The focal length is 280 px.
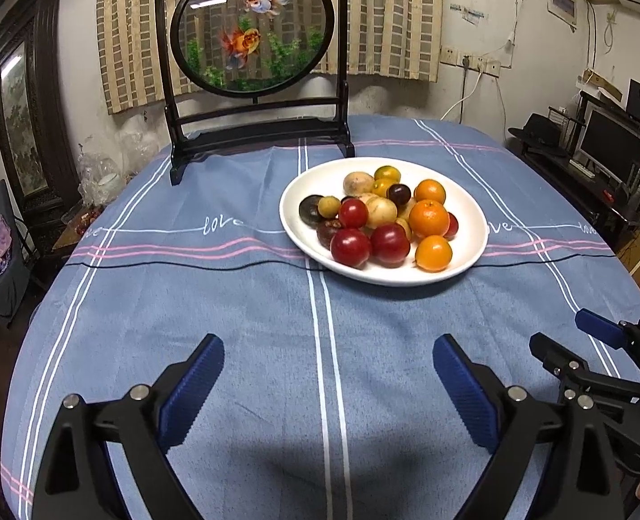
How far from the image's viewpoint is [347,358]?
0.218 m

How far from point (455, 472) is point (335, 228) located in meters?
0.259

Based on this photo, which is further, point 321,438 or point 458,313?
point 458,313

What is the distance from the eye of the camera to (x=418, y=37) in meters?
0.756

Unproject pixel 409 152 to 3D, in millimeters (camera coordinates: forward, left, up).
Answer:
(493, -174, 211)

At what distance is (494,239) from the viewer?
31.2 cm

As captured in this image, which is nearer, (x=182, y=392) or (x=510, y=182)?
(x=182, y=392)

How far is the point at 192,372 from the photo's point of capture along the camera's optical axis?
83 mm

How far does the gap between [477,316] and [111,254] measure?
45.2 cm

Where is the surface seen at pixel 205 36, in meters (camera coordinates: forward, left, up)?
(0.344, 0.212, 0.405)

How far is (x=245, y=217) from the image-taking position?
35.4cm

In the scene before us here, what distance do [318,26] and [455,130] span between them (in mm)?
436

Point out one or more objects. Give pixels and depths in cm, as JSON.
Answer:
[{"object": "white plate", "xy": [469, 226], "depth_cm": 31.1}, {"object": "table", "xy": [193, 289], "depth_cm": 26.8}, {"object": "black stand", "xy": [256, 127], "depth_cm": 49.6}]

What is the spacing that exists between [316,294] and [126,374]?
0.666ft

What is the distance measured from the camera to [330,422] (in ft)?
0.582

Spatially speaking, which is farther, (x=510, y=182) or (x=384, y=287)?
(x=510, y=182)

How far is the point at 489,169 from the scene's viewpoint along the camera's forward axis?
44.9cm

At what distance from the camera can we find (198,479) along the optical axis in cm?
13.7
